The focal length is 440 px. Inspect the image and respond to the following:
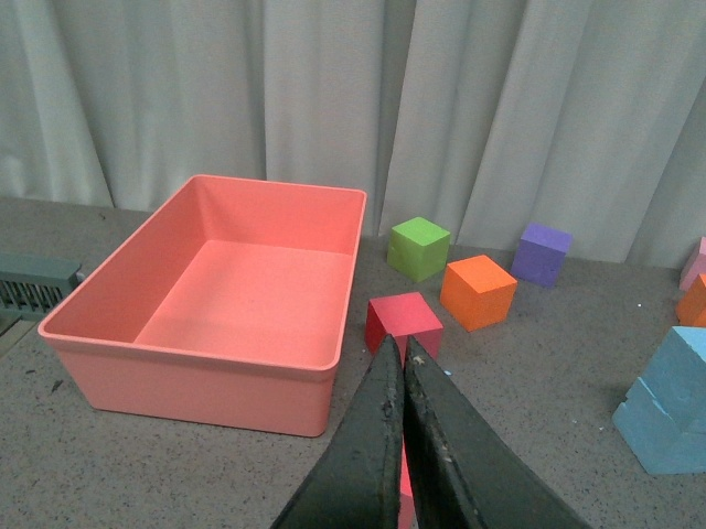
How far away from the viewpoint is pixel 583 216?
649mm

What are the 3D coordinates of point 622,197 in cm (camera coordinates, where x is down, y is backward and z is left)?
(-10.5, -62.4, -38.6)

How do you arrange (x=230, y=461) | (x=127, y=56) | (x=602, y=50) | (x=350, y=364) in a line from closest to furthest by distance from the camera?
(x=230, y=461) → (x=350, y=364) → (x=602, y=50) → (x=127, y=56)

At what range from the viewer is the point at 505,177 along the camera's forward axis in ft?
2.027

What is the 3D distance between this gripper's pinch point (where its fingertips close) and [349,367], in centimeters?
37.8

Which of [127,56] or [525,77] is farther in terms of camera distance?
[127,56]

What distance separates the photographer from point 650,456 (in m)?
0.381

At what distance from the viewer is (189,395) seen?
0.366 meters

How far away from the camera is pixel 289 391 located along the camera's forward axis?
0.347 m

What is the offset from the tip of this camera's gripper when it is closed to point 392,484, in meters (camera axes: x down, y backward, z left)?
(0.011, 0.041, 0.005)

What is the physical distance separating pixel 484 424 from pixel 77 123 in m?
0.769

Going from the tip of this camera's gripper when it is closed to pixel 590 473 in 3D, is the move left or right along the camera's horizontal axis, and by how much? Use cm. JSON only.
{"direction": "right", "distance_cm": 19.9}

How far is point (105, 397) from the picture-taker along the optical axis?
38.4 cm

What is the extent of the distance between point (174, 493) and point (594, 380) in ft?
1.401

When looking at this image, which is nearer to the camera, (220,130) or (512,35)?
(512,35)

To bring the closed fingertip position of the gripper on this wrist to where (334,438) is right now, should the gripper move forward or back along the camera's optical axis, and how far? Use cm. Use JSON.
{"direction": "back", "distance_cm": 3.4}

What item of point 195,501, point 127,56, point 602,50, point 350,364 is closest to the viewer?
point 195,501

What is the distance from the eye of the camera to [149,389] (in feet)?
1.201

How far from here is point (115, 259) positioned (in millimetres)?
428

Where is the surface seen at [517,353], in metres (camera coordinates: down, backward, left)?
(0.095, -0.506, -0.191)

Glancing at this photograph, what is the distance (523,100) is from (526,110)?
0.014 metres

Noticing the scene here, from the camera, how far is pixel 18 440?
0.373 meters

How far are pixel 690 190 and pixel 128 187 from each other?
2.829ft

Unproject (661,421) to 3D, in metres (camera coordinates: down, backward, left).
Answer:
(0.127, -0.368, -0.261)

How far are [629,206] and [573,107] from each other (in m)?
0.172

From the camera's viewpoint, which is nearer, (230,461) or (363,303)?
(230,461)
